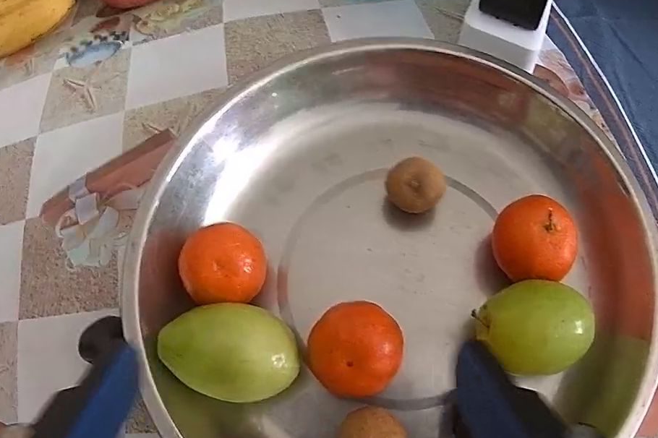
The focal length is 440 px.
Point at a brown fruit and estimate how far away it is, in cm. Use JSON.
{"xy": [413, 183], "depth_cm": 18.6}
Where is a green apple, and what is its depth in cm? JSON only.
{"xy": [539, 323], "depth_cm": 14.2}
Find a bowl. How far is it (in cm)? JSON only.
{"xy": [297, 147], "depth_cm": 22.2}
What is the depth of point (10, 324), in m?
0.203
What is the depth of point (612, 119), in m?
0.213
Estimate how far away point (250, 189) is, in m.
0.214
